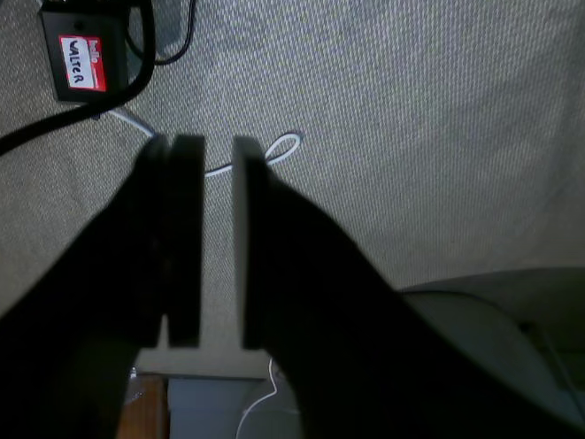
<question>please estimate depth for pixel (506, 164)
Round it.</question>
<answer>That's 95 cm.</answer>
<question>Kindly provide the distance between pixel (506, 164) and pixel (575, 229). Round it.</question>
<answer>Roughly 30 cm in a straight line.</answer>
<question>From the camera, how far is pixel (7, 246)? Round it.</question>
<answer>Estimated at 91 cm.</answer>
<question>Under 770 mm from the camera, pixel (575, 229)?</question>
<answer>No.</answer>
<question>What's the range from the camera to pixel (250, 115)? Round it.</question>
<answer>Around 78 cm.</answer>
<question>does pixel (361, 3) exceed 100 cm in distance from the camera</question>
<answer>No.</answer>
